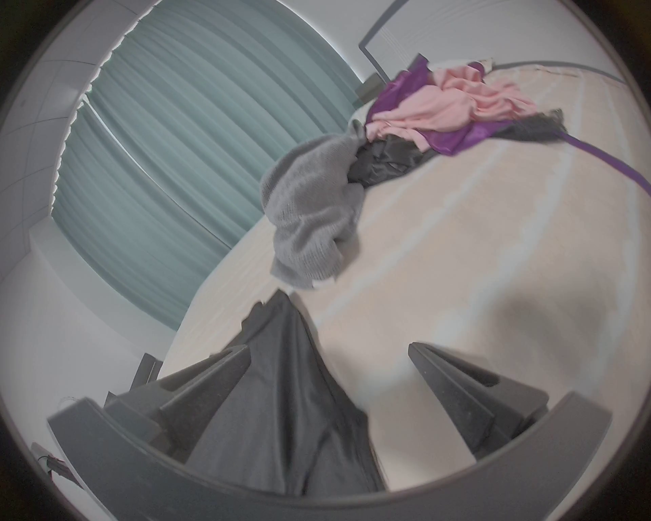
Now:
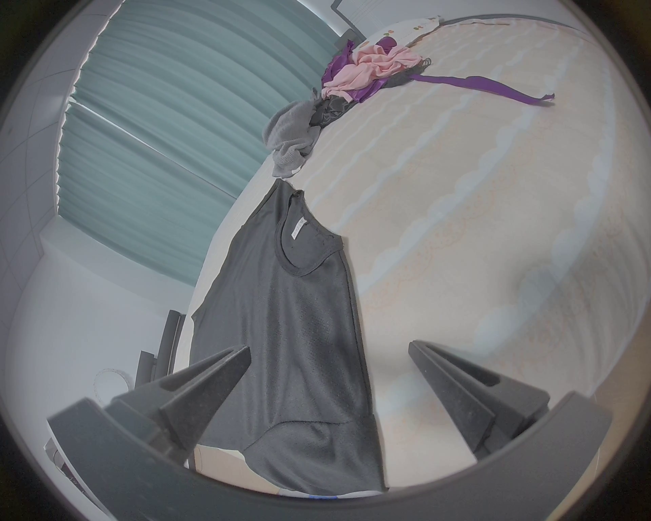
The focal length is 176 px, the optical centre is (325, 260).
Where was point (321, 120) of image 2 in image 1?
[366, 174]
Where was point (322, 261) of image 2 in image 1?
out of view
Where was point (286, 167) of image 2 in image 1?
[303, 274]
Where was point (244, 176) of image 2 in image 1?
[242, 224]
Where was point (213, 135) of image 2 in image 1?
[214, 173]
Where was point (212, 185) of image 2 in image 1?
[206, 228]
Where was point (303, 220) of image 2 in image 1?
out of view
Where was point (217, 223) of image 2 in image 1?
[206, 270]
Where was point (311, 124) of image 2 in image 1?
[350, 180]
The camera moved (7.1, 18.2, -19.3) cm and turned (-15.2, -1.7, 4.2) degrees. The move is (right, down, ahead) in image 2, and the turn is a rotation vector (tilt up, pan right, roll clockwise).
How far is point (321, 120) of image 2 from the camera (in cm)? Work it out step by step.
Match in image 1: (366, 174)
Lens distortion: too large to triangulate
Depth: about 40.7 cm
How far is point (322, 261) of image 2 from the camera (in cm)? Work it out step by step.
Match in image 1: out of view, so can't triangulate
Depth: about 17.2 cm
